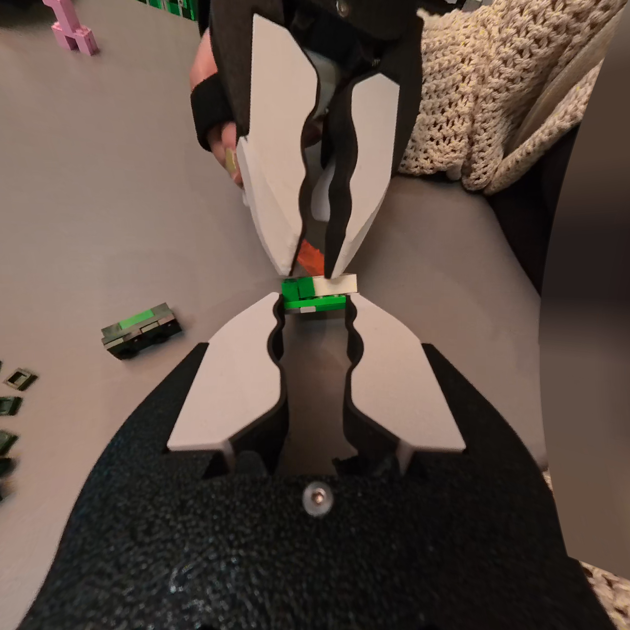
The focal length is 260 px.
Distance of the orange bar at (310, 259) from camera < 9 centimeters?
No
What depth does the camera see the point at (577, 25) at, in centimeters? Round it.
The camera is separated from the point at (577, 25) by 18 centimeters.
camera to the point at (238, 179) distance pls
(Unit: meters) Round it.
The camera sees the point at (238, 179) at a depth of 0.13 meters.
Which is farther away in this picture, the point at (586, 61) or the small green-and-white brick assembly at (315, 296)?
Looking at the point at (586, 61) and the small green-and-white brick assembly at (315, 296), the one further back is the point at (586, 61).
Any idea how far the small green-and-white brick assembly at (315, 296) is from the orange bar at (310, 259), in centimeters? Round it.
Measured point to point, the small green-and-white brick assembly at (315, 296) and the orange bar at (310, 259) are 5 centimeters apart.
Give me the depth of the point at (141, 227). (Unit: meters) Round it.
Looking through the camera, the point at (141, 227) is about 0.17 meters away.
